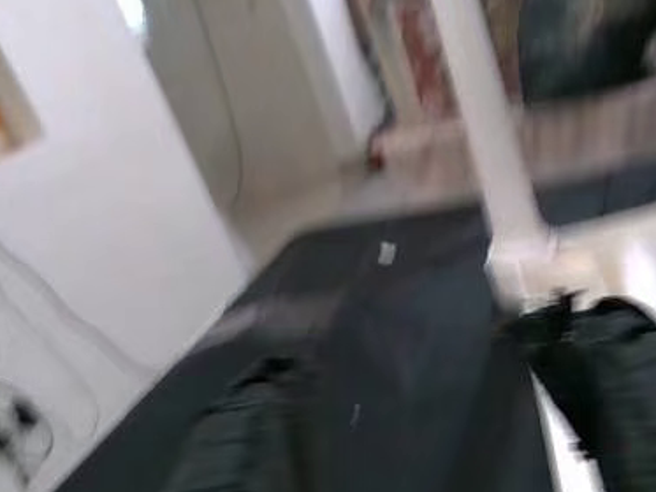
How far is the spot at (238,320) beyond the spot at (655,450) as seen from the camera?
573 millimetres
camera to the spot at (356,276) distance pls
677 millimetres
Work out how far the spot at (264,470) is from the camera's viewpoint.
73 millimetres
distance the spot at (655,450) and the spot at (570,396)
20 millimetres
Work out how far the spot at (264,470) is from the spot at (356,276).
605 millimetres
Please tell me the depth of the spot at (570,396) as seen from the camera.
85 millimetres
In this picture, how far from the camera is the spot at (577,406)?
83 millimetres
